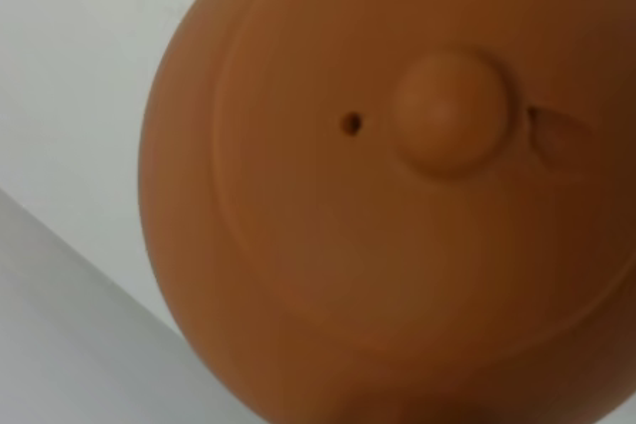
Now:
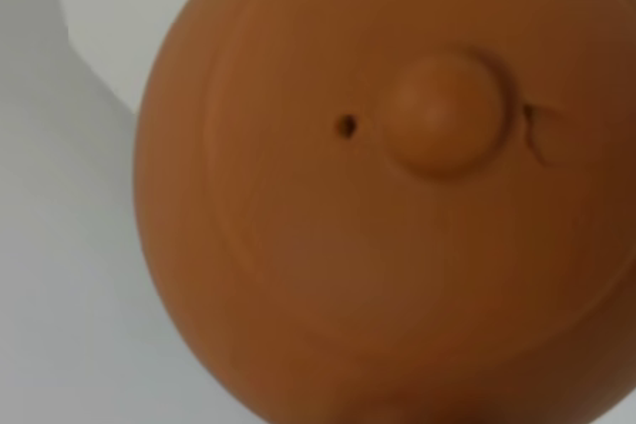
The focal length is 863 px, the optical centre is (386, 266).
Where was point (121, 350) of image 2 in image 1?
out of view
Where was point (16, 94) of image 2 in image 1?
out of view
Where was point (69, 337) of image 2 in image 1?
out of view
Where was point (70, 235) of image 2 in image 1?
out of view
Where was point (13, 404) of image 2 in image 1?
out of view
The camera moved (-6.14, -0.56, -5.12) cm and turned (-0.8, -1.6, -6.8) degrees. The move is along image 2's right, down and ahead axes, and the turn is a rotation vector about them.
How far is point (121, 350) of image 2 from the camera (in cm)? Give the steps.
In image 1: out of view, so can't triangulate
Depth ≈ 50.7 cm
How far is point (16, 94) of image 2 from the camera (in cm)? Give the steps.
In image 1: out of view, so can't triangulate
Depth ≈ 55.1 cm
